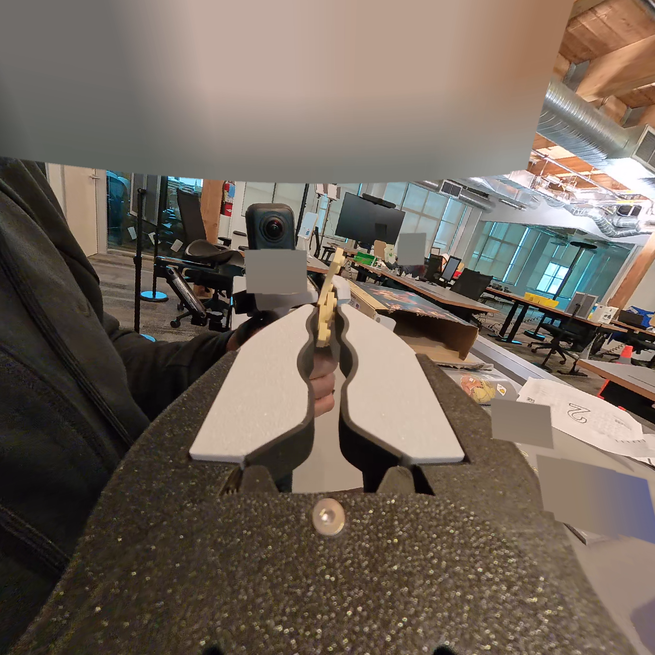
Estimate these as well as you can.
Pixel x=350, y=340 lies at roughly 10.1 centimetres from the camera.
Pixel x=61, y=558 lies at roughly 11.2 centimetres from the camera.
Pixel x=3, y=586 lies at roughly 9.4 centimetres from the camera.
